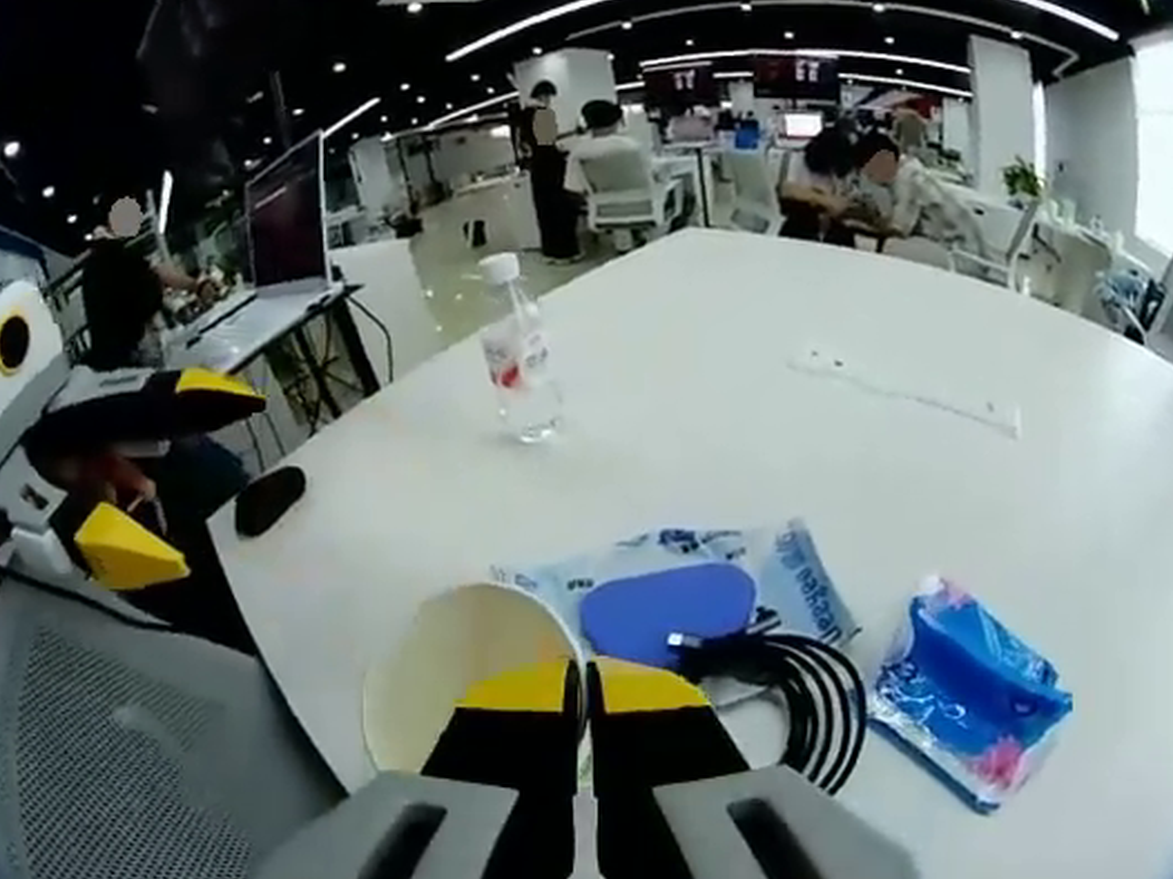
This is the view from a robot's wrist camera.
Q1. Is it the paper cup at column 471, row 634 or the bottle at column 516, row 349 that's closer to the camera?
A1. the paper cup

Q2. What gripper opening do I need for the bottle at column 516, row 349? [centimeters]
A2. 5.5 cm

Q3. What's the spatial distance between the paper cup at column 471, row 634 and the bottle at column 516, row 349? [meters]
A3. 0.291 m

